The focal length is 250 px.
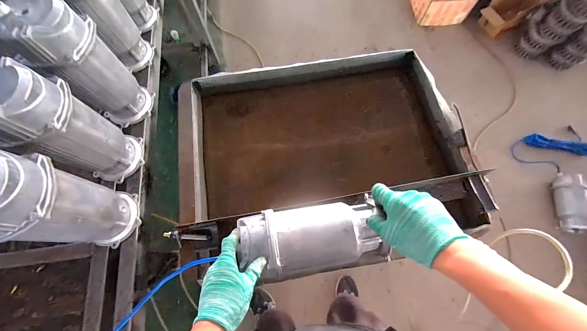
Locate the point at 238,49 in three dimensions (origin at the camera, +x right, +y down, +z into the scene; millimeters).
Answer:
(-406, -855, 1836)

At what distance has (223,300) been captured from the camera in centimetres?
37.0

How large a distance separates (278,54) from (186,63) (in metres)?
0.660

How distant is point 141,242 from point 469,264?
65.2cm

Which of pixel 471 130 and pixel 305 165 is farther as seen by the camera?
pixel 471 130

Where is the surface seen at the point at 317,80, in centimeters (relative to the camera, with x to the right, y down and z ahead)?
(8.1, -28.8, 84.7)

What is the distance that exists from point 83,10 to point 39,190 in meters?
0.450

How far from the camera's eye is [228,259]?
0.415 meters

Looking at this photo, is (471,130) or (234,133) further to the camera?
(471,130)

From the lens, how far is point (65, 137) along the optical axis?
460mm

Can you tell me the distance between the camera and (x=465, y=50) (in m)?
1.878

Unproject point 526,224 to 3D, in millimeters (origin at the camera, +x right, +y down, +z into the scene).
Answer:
(1515, 384, 1623)

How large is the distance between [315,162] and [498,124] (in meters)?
1.607

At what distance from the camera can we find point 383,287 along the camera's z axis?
4.302 feet

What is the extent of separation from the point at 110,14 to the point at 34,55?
225 millimetres

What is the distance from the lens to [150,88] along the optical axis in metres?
0.754

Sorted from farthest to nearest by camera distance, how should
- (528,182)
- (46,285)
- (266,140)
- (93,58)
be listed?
1. (528,182)
2. (266,140)
3. (46,285)
4. (93,58)

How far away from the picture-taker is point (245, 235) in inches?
18.54

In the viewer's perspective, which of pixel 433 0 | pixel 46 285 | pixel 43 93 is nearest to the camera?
pixel 43 93

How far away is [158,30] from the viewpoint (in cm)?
83.9

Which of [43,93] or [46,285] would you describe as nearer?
[43,93]

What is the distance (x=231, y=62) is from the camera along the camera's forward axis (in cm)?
178.3

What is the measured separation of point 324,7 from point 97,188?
72.95 inches
